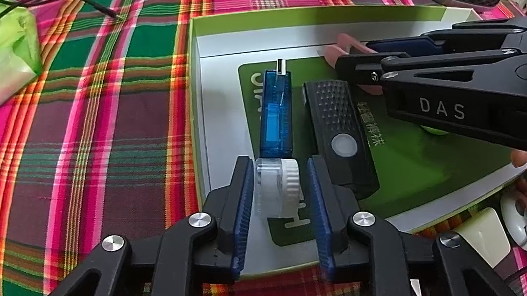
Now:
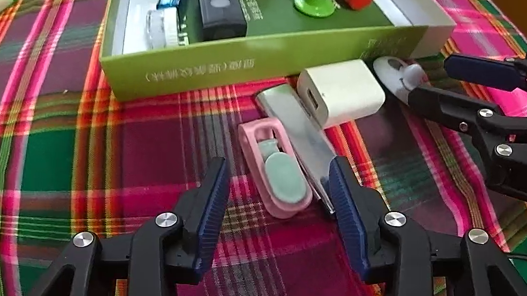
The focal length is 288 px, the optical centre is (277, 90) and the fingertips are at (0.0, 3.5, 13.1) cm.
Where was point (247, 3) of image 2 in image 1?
[361, 119]
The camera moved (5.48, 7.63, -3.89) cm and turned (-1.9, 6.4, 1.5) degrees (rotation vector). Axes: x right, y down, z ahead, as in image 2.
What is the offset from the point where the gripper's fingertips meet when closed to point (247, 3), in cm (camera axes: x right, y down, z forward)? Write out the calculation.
Same point in image 1: (361, 119)
Lens distortion: small
Corrected for the turn = (361, 119) rotated by (1.9, -6.4, -1.5) degrees = (327, 107)
Disparity in y = 107 - 3 = 104 px
Pixels from centre = 107 - 90 = 17 px
Depth = (focal length · move down - pixels from centre · move ahead) / disparity = (288 · 7.63 - 17 · (-3.89)) / 104 = (2197.44 - (-66.13)) / 104 = 2263.57 / 104 = 21.8 cm
Right of the camera ≈ -2.4 cm
Down from the camera ≈ -6.8 cm
From the fingertips = (right, down, depth) - fingertips = (-2.4, -6.8, 21.8) - (0.0, 3.5, 13.1) = (-2.4, -10.3, 8.7) cm
Would closing now pinch that exact spot? no
